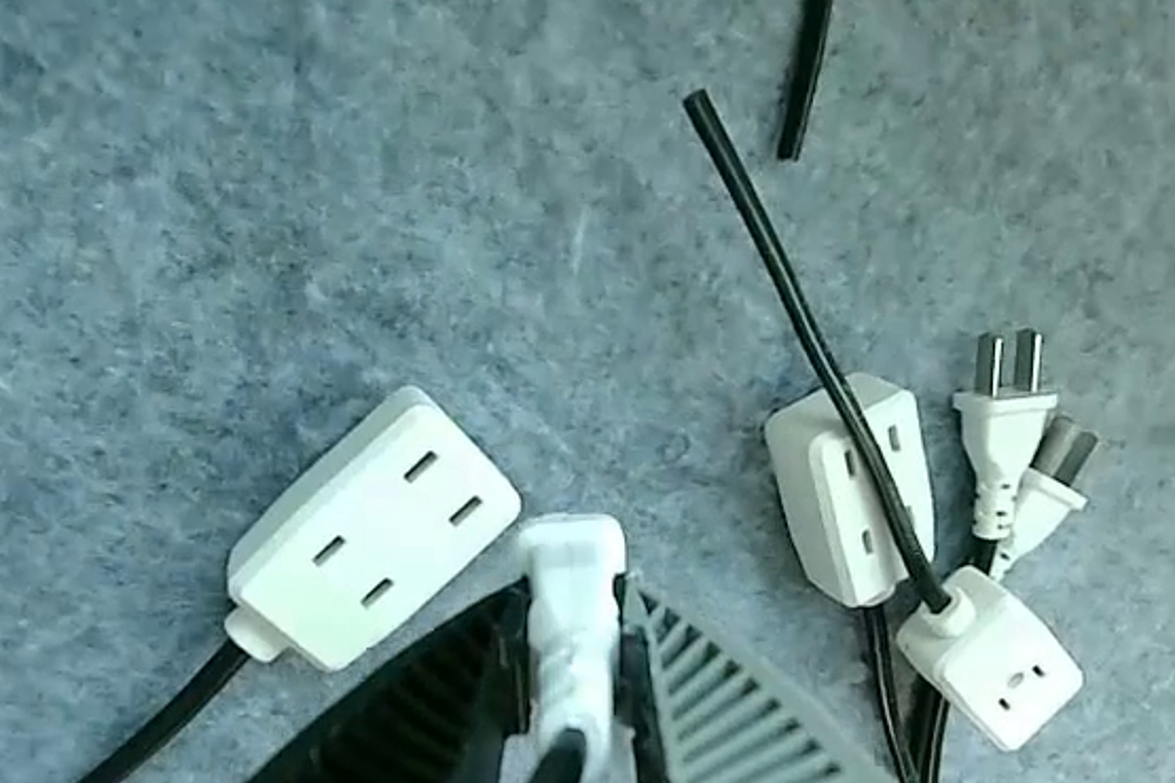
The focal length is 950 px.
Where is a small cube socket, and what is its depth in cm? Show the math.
Location: (998, 667)
Edges: (948, 701), (1032, 614)
Apparent size = √((1032 − 948)² + (701 − 614)²) = 121 px
Physical size ≈ 3.0 cm
Depth = focal length × physical size / apparent size = 950 × 3.0 / 121 = 23.6 cm
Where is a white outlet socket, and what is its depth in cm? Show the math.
Location: (371, 527)
Edges: (244, 648), (473, 440)
Apparent size = √((473 − 244)² + (648 − 440)²) = 309 px
Physical size ≈ 5.9 cm
Depth = focal length × physical size / apparent size = 950 × 5.9 / 309 = 18.1 cm
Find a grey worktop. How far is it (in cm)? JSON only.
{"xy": [181, 185], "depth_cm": 16.0}
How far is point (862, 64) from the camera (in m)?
0.207
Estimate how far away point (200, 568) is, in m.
0.181
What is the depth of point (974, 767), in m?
0.293
